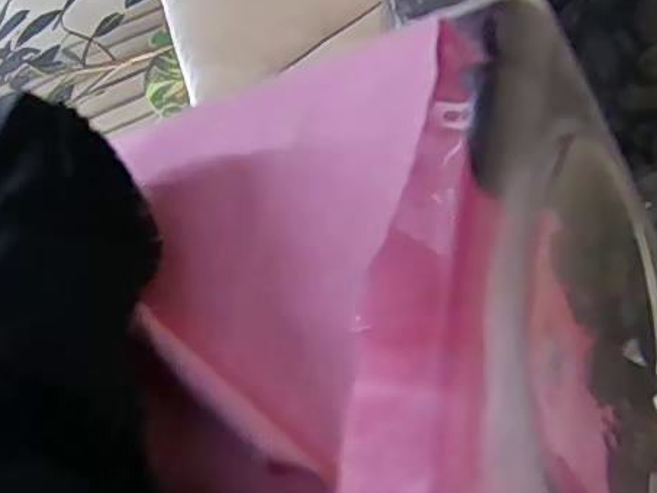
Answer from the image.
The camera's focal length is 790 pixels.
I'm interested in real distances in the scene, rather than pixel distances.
The Euclidean distance from pixel [457, 427] to pixel [506, 471] measures 0.8 cm.
The distance between the lens and pixel [15, 367] is 6.1 cm.
A straight line from pixel [461, 454] to pixel [517, 163] would be 3.1 cm long.
